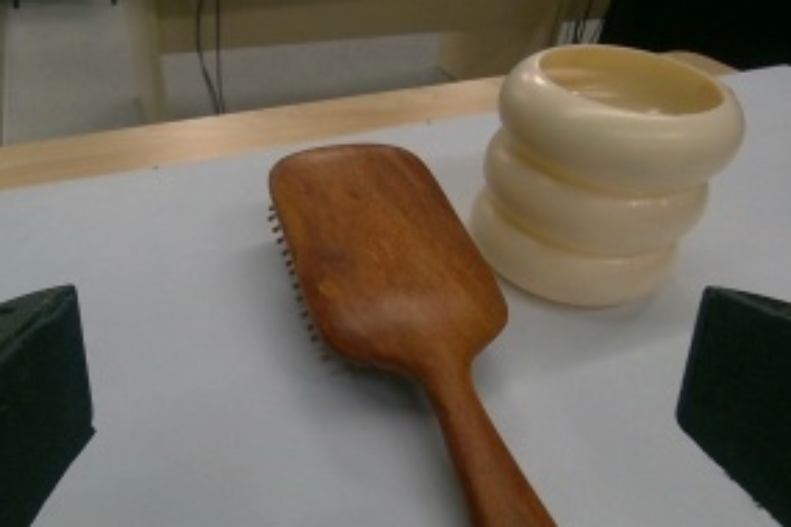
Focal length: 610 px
Q1. width of the cream ribbed cup in millimetres? Answer in JSON.
A1. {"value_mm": 94}

Q2. In this picture, how far from the camera is the cream ribbed cup in millimetres? Answer in JSON.
A2. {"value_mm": 238}

